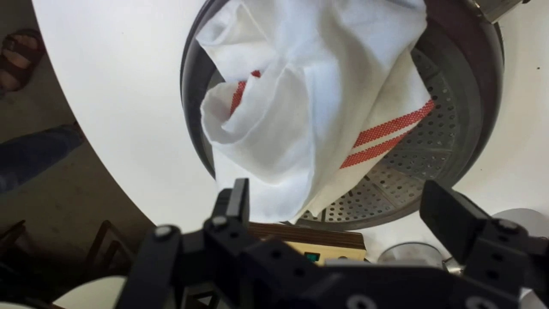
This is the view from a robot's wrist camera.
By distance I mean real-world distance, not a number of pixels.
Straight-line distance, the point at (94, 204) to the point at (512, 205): 163.0 cm.
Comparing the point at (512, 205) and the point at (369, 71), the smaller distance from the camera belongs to the point at (369, 71).
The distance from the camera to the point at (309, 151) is 20.0 cm.
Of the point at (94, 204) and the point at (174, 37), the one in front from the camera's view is the point at (174, 37).
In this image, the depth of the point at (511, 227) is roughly 11.5 cm.
